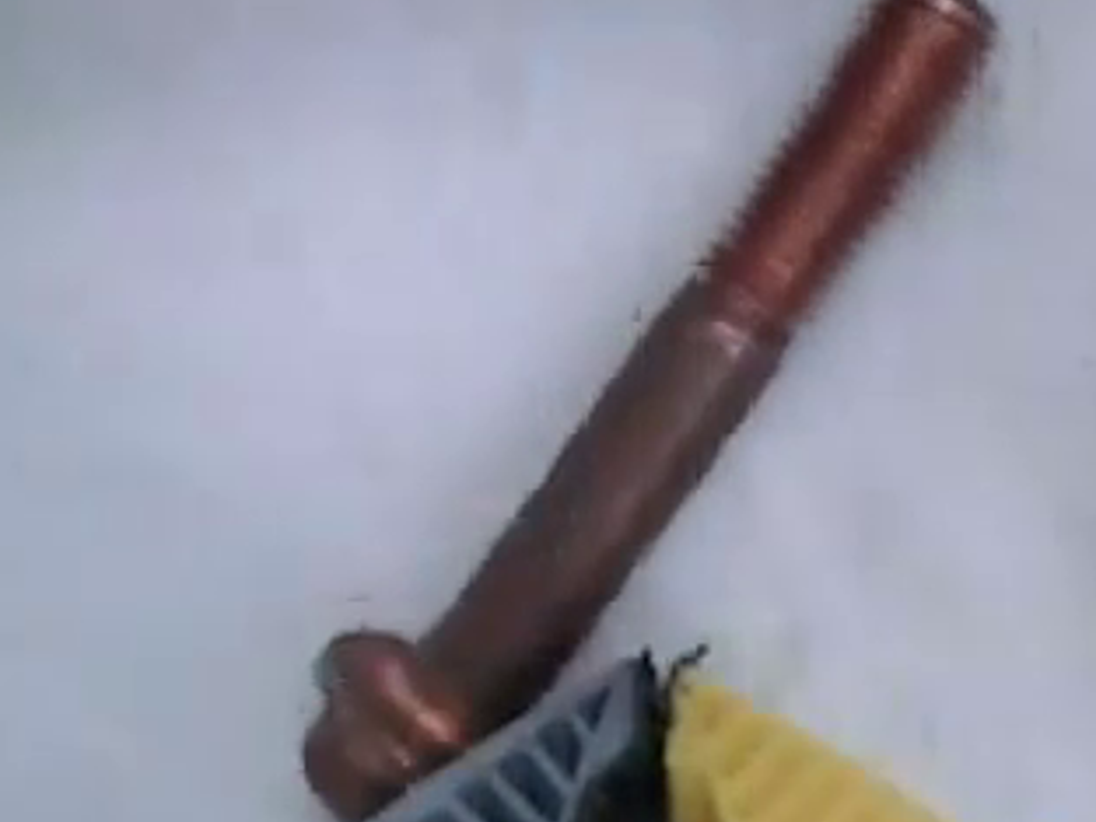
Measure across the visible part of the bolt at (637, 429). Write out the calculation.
Real span: about 8.8 cm
Edge pixels: (325, 802), (986, 13)
Apparent span = sqrt((986 - 325)^2 + (802 - 13)^2) = 1029 px
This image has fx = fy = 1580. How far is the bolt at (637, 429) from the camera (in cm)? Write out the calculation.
Depth = focal length * real span / apparent span = 1580 * 8.8 / 1029 = 13.5 cm
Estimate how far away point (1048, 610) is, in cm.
14.5
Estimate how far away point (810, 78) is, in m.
0.14
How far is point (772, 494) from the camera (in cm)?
14.3
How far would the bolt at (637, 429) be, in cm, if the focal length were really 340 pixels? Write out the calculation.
Depth = focal length * real span / apparent span = 340 * 8.8 / 1029 = 2.9 cm
